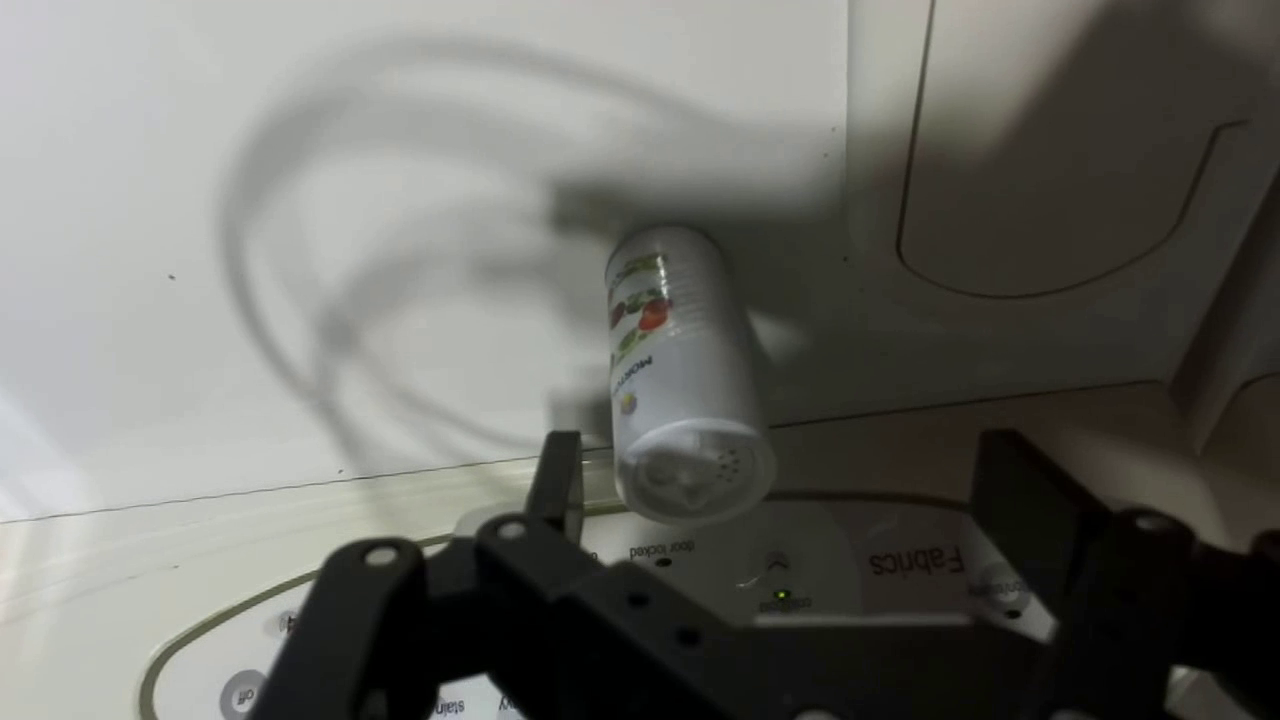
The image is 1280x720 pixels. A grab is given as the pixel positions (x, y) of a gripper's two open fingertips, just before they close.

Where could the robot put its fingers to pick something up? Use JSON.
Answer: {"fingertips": [[572, 407], [796, 378]]}

